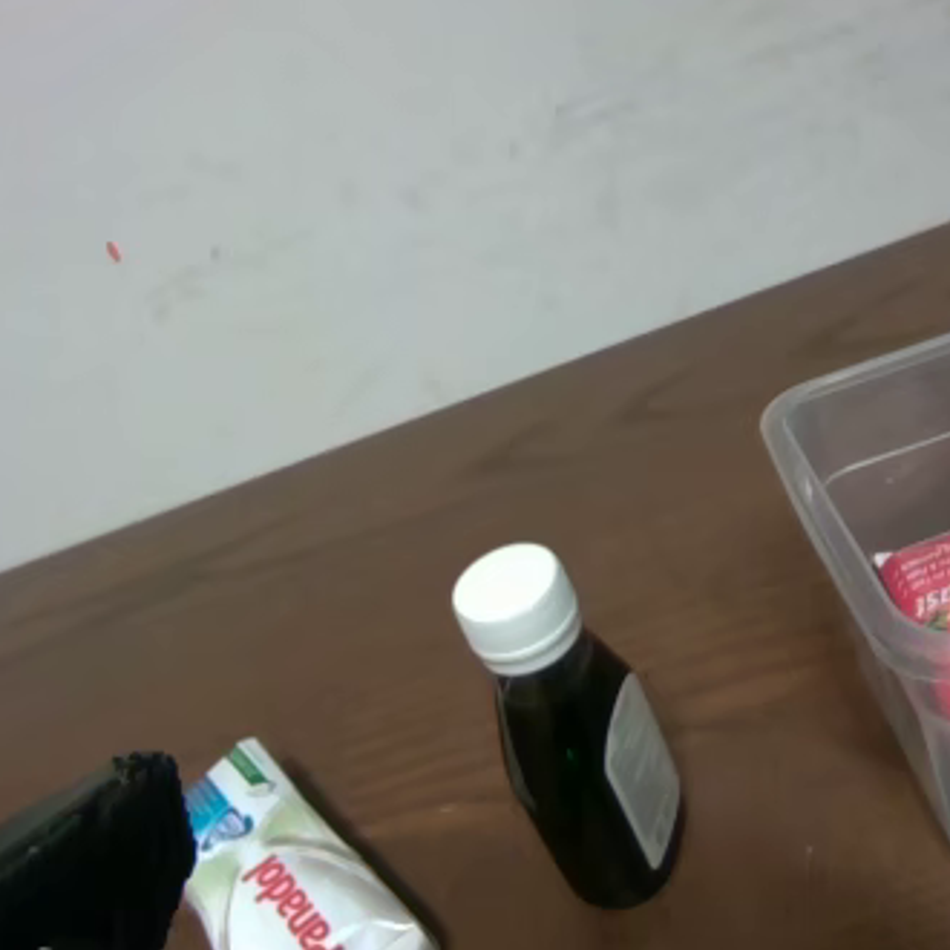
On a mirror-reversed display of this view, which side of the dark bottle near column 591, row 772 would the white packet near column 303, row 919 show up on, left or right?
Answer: Right.
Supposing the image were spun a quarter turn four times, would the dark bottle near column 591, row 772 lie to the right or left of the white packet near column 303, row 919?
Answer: Right.
